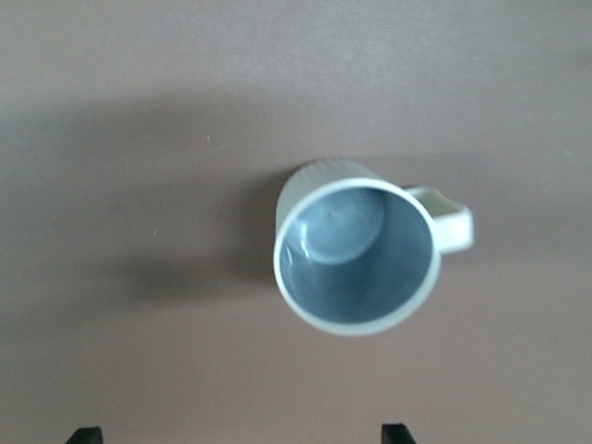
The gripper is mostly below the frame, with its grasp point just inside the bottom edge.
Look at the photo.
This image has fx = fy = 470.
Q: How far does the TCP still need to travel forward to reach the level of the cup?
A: 17.2 cm
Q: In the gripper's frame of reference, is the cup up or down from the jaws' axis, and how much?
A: 5.4 cm up
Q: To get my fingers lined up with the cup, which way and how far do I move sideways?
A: 7.4 cm to the right
